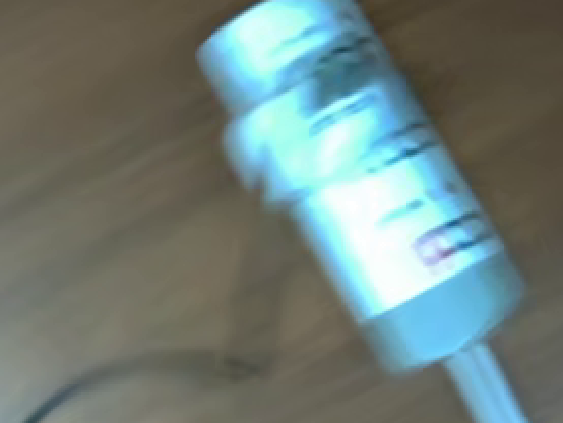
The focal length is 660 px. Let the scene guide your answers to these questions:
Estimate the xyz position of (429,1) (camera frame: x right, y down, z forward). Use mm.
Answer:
(83, -120, 390)

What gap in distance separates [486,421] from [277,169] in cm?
16.5

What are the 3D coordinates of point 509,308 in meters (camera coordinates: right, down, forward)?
(0.113, 0.049, 0.345)

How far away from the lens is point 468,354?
1.132 feet

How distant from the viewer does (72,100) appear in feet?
1.255

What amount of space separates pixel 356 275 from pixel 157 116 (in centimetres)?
14.5

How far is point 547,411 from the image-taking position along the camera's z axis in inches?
13.47

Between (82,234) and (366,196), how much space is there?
0.159 meters

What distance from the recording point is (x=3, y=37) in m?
0.392

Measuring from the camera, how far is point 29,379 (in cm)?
34.9

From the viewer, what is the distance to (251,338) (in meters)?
0.352

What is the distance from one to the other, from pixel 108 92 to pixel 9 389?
0.179 metres

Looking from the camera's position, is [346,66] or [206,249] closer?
[346,66]

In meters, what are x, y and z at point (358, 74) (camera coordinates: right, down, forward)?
(0.036, -0.066, 0.324)

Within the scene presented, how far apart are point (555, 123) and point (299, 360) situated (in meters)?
0.188

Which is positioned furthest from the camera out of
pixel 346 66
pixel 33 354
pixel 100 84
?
pixel 100 84

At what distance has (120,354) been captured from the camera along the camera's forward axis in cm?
35.1

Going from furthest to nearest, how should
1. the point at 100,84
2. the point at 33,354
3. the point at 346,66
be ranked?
1. the point at 100,84
2. the point at 33,354
3. the point at 346,66

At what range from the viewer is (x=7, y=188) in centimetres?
37.2

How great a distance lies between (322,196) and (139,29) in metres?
0.152

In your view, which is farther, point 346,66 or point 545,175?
point 545,175

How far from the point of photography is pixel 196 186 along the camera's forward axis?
14.57 inches

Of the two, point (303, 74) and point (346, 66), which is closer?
point (346, 66)
